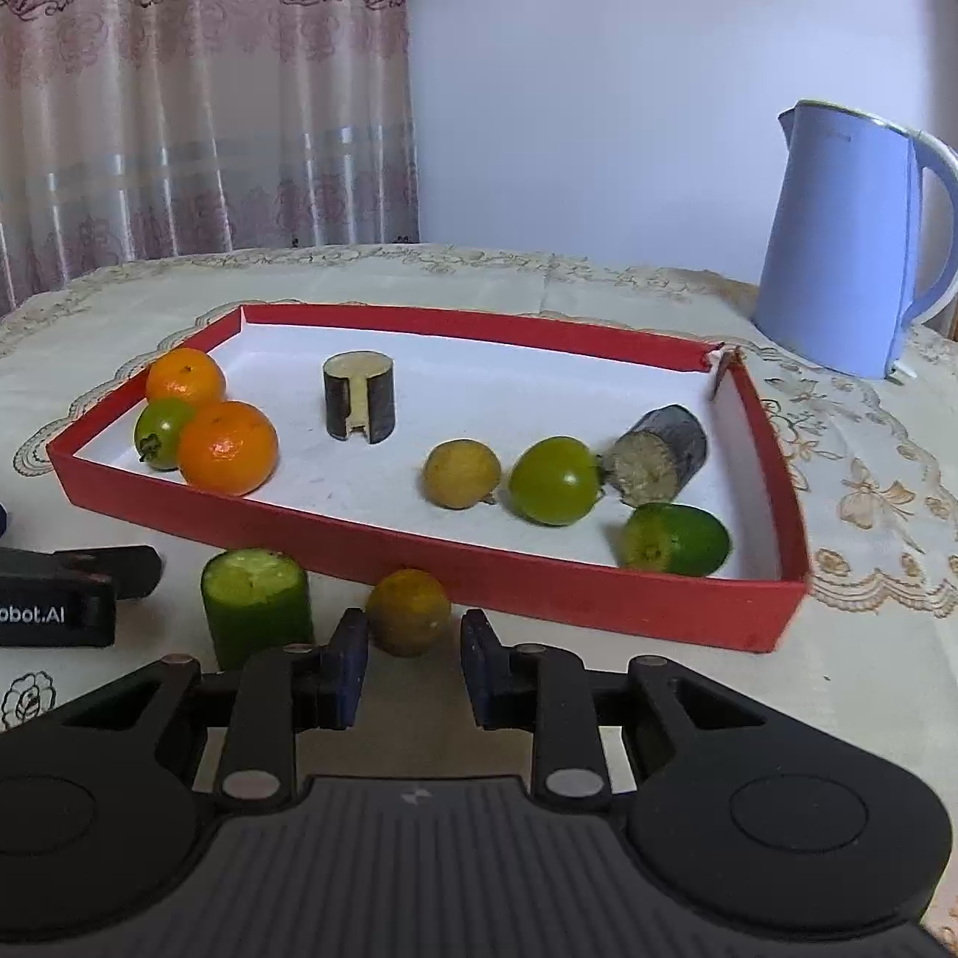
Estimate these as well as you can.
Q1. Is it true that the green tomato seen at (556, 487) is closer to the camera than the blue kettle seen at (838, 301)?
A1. Yes.

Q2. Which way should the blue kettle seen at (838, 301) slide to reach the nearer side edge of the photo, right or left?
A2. Right.

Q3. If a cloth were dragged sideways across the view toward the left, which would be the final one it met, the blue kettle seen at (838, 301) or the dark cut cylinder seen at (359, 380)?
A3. The dark cut cylinder.

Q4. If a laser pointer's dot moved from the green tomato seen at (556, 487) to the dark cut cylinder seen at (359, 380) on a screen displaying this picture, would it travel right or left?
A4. Left.

